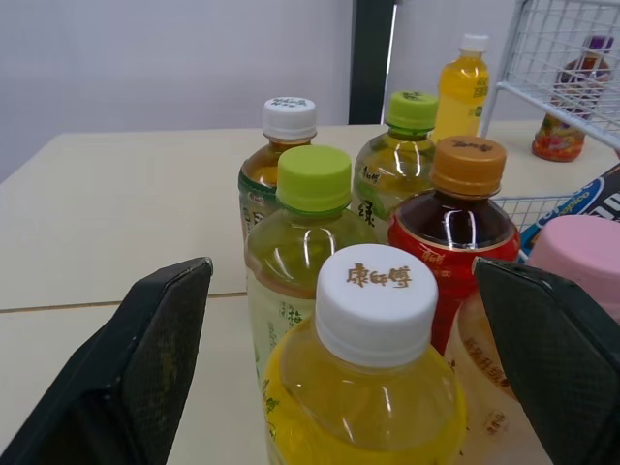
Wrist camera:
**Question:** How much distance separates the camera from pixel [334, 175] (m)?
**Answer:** Roughly 0.144 metres from the viewpoint.

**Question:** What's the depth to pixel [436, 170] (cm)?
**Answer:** It's about 16.7 centimetres away.

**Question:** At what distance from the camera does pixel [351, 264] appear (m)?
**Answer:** 0.097 metres from the camera.

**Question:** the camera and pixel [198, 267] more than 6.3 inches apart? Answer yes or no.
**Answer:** no

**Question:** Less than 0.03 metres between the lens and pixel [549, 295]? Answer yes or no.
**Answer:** no

